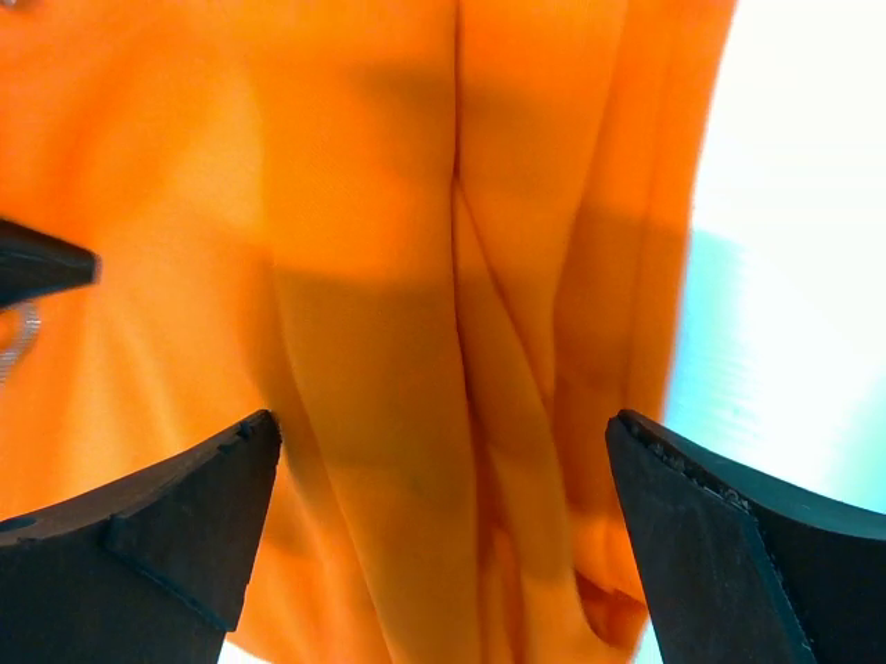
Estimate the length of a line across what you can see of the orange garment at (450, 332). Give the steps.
Actual span ~ 19.4 cm
Endpoints: (42, 332), (672, 332)
Span in the image = 672 - 42 = 630 px
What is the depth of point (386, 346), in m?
0.136
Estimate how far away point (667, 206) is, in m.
0.140
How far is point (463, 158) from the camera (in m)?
0.136
